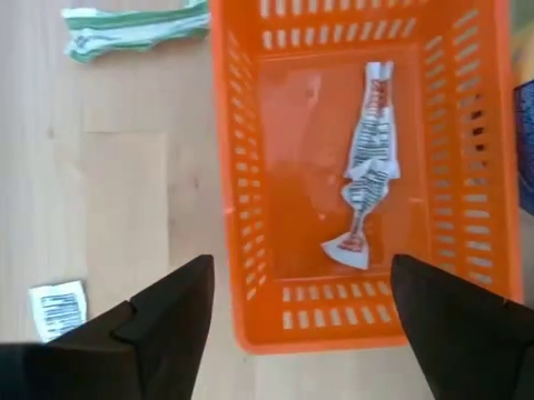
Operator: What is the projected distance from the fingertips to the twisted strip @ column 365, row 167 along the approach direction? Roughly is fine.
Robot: 8 cm
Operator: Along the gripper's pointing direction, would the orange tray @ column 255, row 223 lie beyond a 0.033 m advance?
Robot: yes
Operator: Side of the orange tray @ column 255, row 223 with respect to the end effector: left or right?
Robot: left
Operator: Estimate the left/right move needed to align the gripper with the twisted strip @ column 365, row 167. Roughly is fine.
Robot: 4 cm to the right
